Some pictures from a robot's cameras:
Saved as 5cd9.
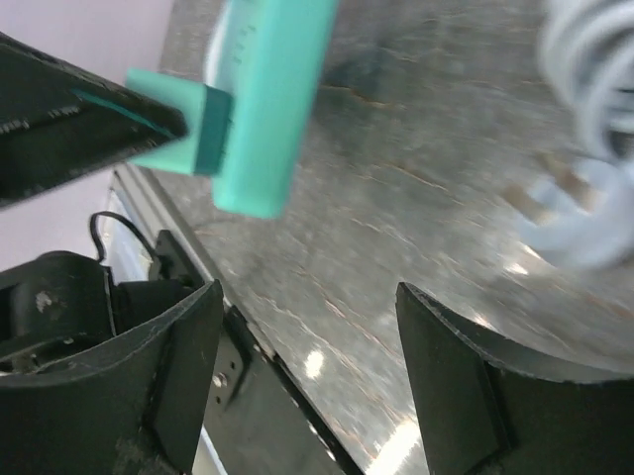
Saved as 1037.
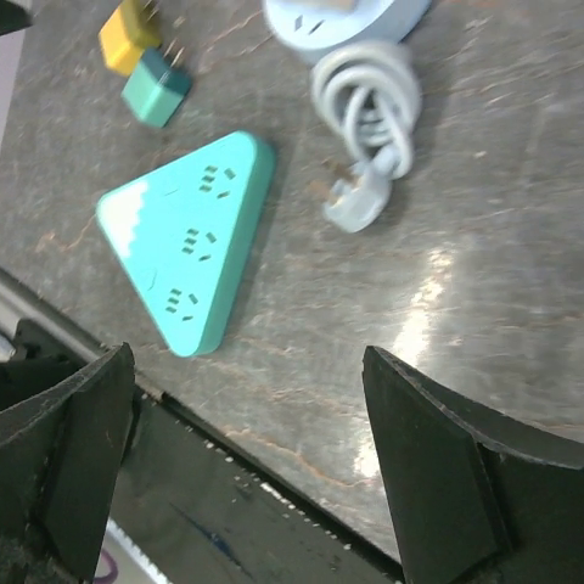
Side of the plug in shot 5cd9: right.
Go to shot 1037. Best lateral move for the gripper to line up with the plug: left.
